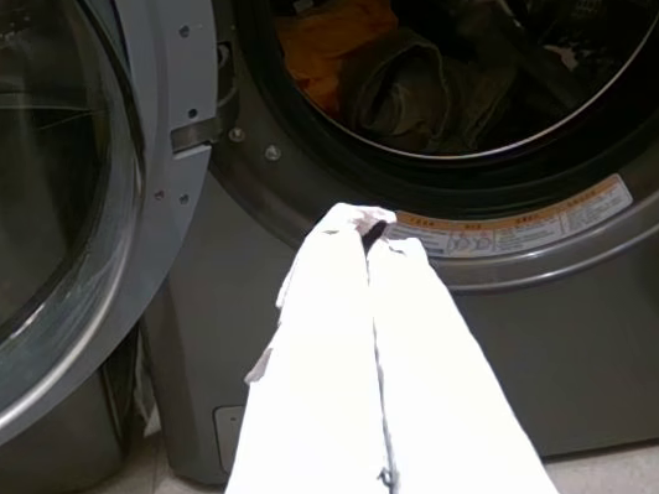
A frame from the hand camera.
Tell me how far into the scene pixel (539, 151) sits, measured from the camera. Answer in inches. Roughly 32.3 inches from the viewpoint.
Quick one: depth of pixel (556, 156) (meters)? Maybe 0.811 meters.
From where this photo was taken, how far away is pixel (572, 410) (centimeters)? I'd estimate 91.7 centimeters.
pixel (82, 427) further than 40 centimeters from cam Yes
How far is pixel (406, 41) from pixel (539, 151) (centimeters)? ~26.7 centimeters
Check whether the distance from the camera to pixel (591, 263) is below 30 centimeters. No
